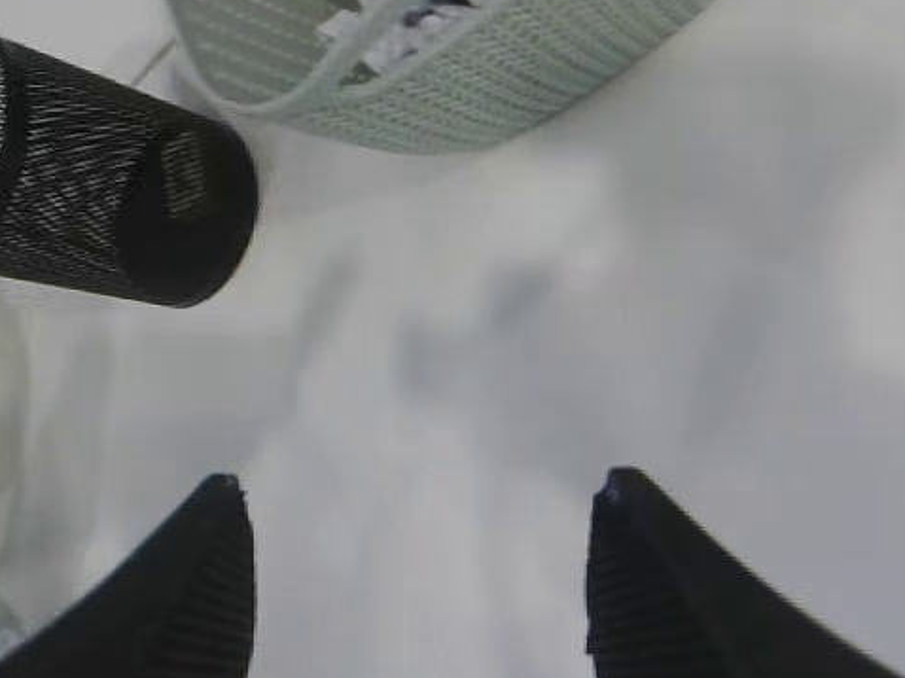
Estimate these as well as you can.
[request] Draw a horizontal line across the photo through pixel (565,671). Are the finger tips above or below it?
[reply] above
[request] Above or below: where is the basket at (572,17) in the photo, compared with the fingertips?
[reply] above
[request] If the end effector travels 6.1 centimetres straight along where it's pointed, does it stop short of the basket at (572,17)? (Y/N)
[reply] Y
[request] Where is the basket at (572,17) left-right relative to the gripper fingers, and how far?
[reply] right by 1.6 inches
